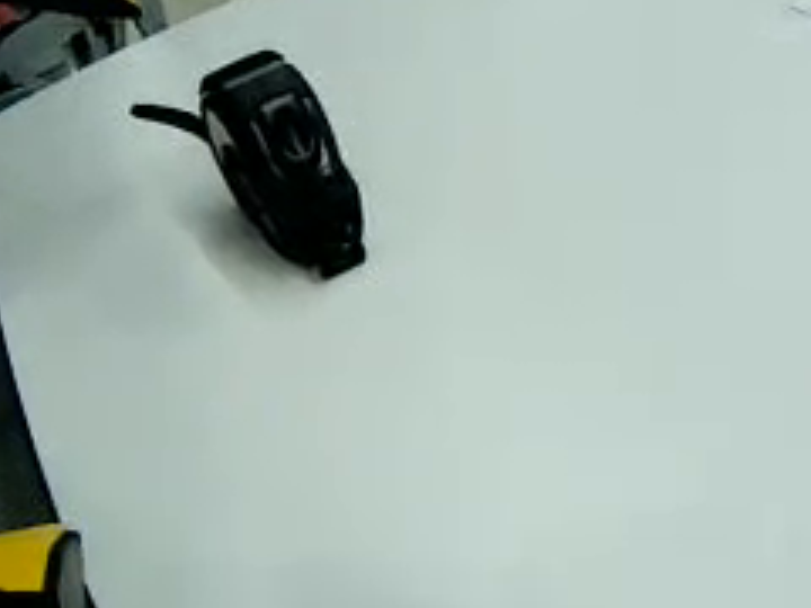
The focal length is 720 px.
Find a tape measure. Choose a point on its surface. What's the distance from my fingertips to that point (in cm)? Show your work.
Where the fingertips would meet: pixel (492, 529), depth ≈ 12.5 cm
Tape measure: pixel (282, 157), depth ≈ 30.7 cm
Forward = object depth − fingertip depth = 30.7 − 12.5 = 18.2 cm
Right of the fingertips ≈ -8.7 cm
Down from the fingertips ≈ -8.2 cm
Distance = √(forward² + right² + down²) = √(18.2² + (-8.7)² + (-8.2)²) = 21.8 cm
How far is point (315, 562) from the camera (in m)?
0.207
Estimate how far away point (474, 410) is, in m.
0.253
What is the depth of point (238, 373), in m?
0.278
